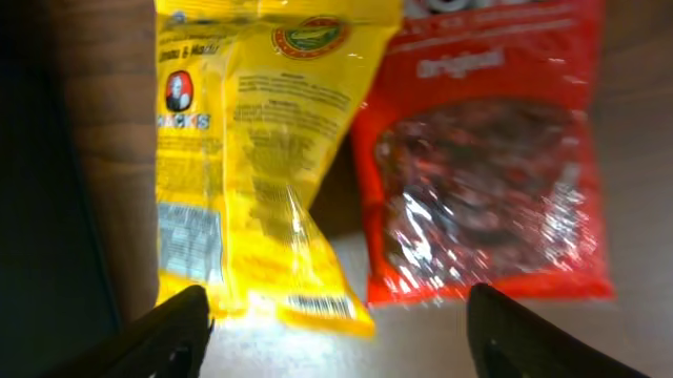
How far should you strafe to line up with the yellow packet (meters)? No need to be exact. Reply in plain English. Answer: With respect to the gripper tips, the lateral displacement of the yellow packet is 0.02 m left.
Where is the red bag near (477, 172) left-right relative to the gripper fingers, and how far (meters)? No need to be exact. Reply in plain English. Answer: Measured left/right from the fingertips, the red bag sits 0.06 m right.
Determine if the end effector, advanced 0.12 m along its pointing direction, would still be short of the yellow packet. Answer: No.
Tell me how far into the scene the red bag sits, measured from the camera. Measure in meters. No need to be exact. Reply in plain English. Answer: Seen from the camera, the red bag lies at a depth of 0.14 m.
